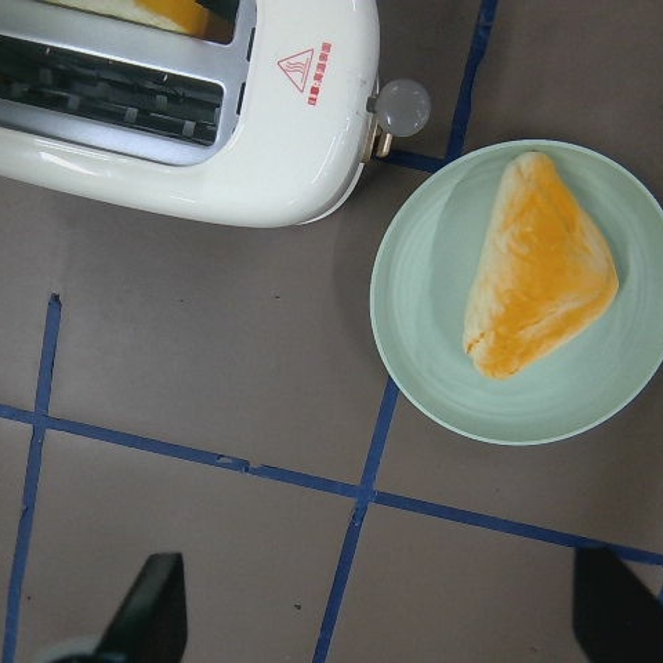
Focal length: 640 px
Q1. which way to nudge the arm for the green plate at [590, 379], left or right
A1. right

Q2. Advance the TCP 11 cm along its approach direction: would it remain short of the green plate? Return a boolean.
A2. True

